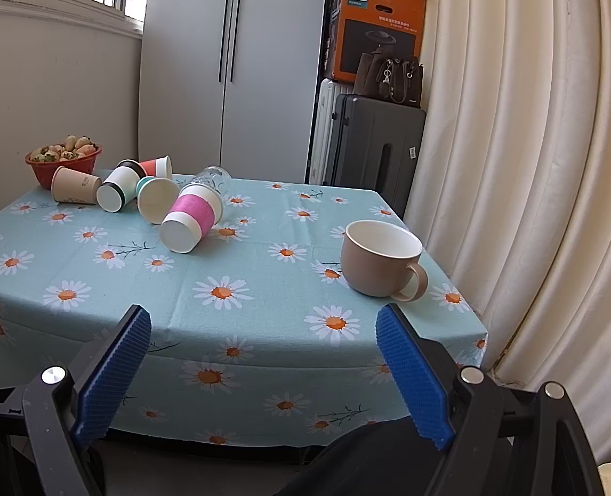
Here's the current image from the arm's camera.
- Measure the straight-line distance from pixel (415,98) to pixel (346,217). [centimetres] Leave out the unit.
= 101.8
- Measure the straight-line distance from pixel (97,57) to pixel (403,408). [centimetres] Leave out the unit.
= 160.7
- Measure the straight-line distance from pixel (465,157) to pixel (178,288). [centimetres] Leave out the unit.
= 111.4
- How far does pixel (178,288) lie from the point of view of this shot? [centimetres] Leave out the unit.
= 36.2
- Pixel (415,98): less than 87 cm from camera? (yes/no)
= no
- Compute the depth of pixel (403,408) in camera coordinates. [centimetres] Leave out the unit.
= 39.8
